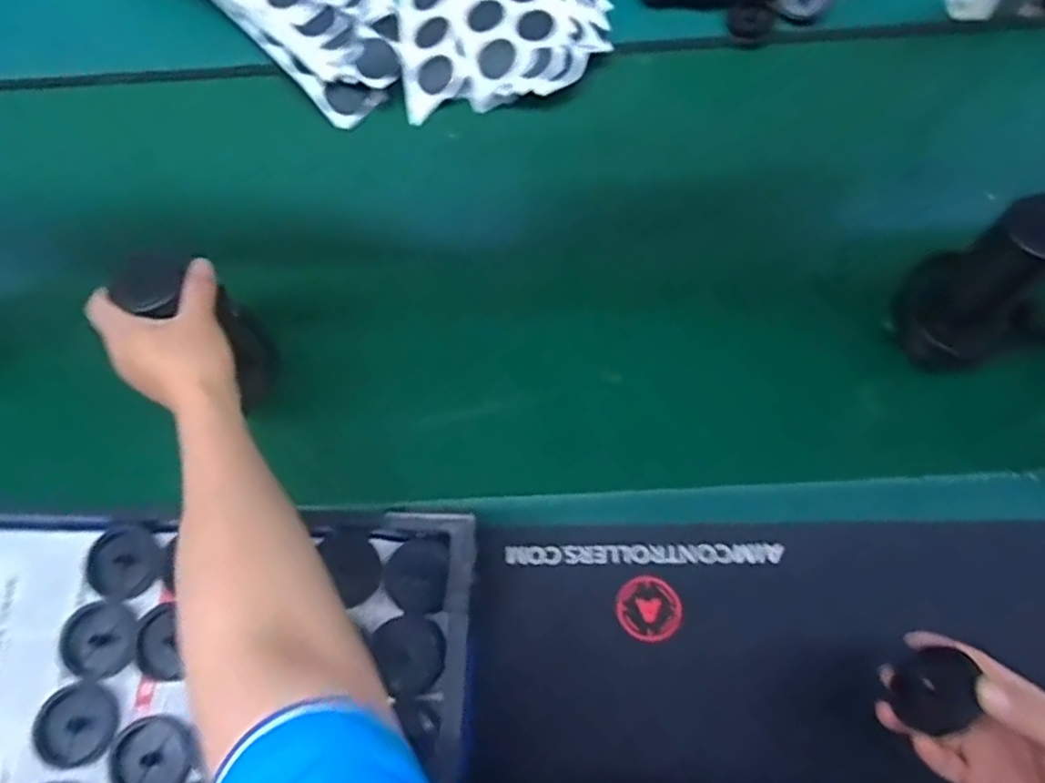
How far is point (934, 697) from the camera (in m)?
0.41
